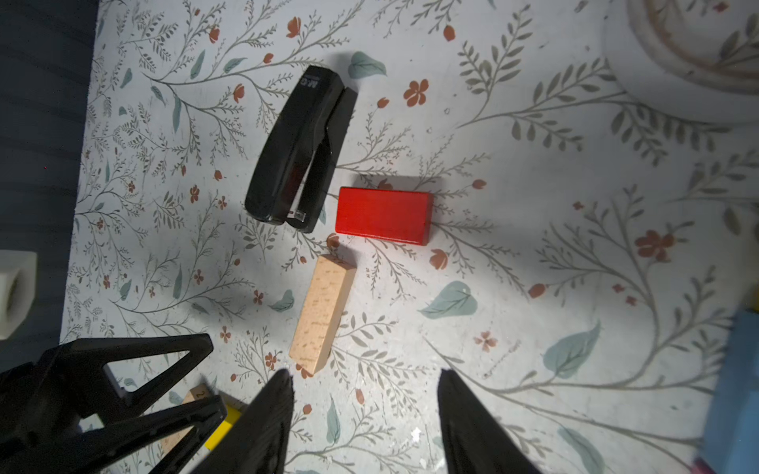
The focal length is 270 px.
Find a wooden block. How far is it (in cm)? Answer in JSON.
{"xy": [330, 280], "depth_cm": 18.0}
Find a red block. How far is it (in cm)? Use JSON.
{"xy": [380, 214], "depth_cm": 16.4}
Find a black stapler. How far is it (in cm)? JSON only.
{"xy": [304, 142], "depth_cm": 16.3}
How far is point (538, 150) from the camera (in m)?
0.142
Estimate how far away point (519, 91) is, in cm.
14.7
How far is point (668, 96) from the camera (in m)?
0.119
